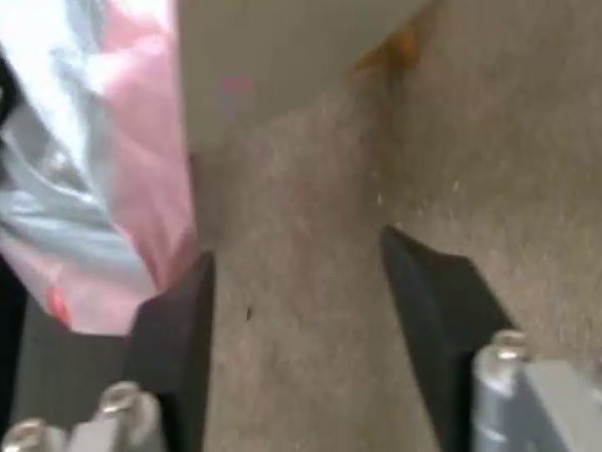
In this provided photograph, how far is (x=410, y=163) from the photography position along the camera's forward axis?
56.5 centimetres

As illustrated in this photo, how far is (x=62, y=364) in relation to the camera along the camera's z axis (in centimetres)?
66.7

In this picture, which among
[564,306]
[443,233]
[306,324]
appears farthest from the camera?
[306,324]

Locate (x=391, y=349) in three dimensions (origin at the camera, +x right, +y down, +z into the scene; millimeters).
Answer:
(95, 98, 541)

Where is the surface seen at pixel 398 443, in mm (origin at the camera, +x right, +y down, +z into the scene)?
(98, 165, 519)

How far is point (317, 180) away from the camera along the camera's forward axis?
0.638 meters

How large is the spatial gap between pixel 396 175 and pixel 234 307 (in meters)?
0.262

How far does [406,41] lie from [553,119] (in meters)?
0.165

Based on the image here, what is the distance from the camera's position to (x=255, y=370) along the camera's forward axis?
25.31 inches

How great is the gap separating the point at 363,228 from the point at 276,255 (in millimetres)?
129

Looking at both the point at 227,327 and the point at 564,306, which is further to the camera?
the point at 227,327

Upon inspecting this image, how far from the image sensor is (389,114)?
0.591m

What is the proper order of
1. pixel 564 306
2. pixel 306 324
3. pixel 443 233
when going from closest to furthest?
pixel 564 306 → pixel 443 233 → pixel 306 324

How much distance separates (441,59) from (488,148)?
0.326ft

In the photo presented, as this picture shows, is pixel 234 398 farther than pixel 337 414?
Yes

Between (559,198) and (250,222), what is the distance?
38.1cm

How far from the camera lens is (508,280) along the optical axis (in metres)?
0.484

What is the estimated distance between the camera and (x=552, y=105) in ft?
1.604

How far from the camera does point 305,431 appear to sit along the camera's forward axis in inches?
23.05

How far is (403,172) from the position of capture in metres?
0.567

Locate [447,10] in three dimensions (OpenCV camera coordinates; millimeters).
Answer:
(165, -184, 571)

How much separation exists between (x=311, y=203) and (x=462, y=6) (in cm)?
24.5
